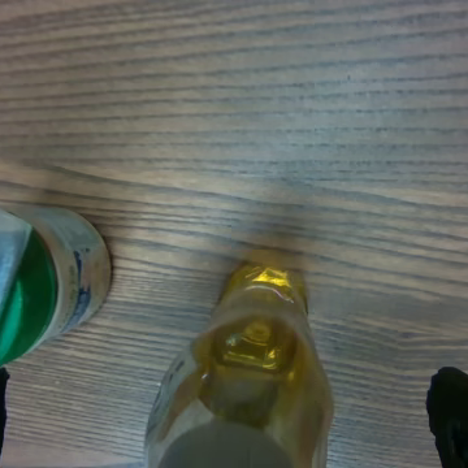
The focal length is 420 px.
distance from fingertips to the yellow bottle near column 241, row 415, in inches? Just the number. 0.4
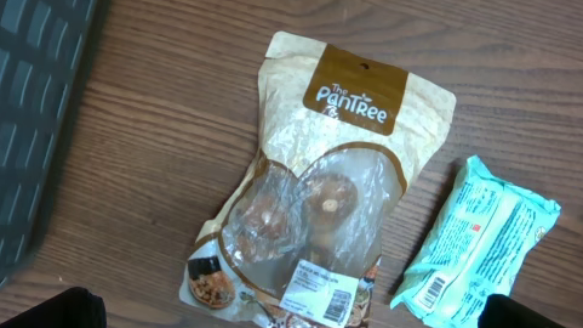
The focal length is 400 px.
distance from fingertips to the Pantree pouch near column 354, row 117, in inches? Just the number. 8.2
